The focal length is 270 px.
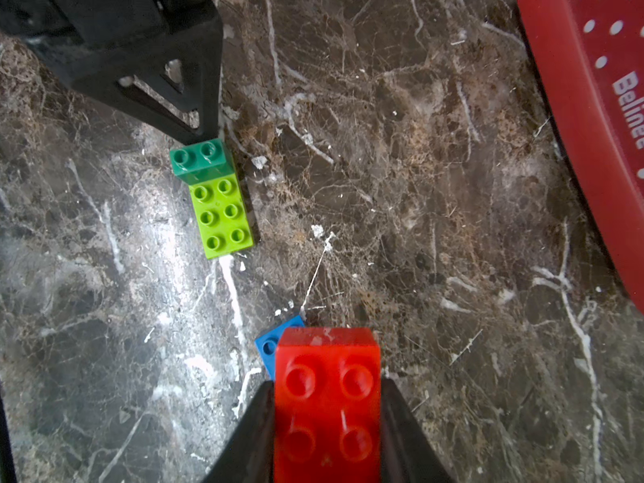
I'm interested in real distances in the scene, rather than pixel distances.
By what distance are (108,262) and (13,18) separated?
0.14 m

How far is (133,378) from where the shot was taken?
7.12 inches

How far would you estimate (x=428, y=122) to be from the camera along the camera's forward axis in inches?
8.25

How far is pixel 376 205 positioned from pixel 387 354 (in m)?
0.10

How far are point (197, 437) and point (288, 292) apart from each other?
10.5cm

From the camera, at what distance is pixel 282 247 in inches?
7.63

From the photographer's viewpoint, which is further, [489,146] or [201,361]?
[489,146]

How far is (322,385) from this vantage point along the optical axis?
7.9 centimetres

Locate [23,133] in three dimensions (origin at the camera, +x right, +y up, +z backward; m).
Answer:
(-0.205, 0.069, -0.191)

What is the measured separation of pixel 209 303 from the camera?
188mm

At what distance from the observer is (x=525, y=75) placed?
219 mm

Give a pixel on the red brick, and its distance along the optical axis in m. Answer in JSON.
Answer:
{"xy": [328, 402], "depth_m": 0.078}

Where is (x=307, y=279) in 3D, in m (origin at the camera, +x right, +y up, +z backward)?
(-0.010, -0.025, -0.193)

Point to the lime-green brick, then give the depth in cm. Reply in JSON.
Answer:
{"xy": [221, 215], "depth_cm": 18.0}

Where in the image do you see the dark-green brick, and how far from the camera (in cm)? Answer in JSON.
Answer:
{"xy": [199, 161], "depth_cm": 16.6}

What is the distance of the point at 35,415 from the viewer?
17.6 cm

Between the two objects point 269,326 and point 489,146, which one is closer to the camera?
point 269,326

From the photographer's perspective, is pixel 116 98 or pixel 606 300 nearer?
pixel 116 98

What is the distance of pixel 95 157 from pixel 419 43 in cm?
25.5

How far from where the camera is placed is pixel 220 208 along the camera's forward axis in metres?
0.18
